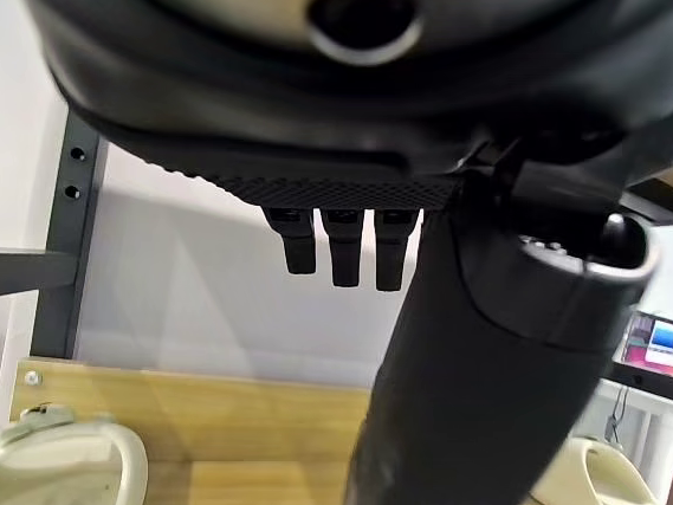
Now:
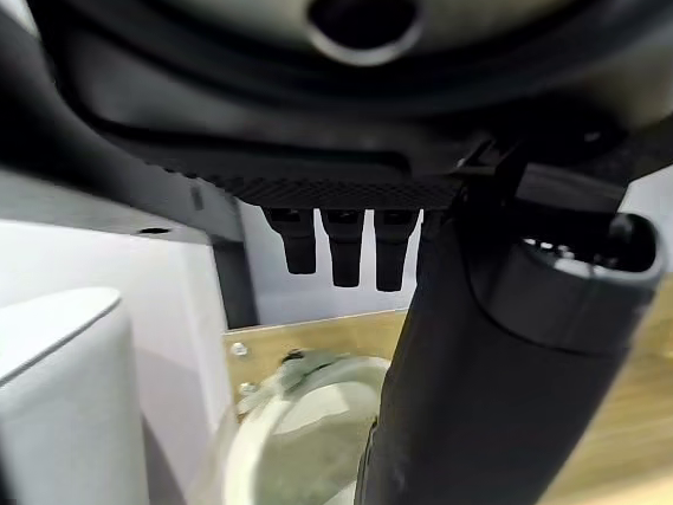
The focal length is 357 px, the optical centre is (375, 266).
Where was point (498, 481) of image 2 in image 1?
on the gripper
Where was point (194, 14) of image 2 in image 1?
on the gripper
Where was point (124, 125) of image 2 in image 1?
on the gripper
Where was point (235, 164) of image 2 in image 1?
on the gripper
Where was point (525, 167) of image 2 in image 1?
on the gripper
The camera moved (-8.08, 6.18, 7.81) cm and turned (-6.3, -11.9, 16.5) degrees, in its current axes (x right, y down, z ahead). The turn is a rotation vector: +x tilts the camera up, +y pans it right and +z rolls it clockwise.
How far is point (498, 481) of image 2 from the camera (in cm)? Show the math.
In image 1: it moves with the camera, so can't triangulate
Estimated depth ≈ 6.9 cm
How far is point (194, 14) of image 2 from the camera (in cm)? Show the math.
In image 1: it moves with the camera, so can't triangulate
Estimated depth ≈ 4.0 cm
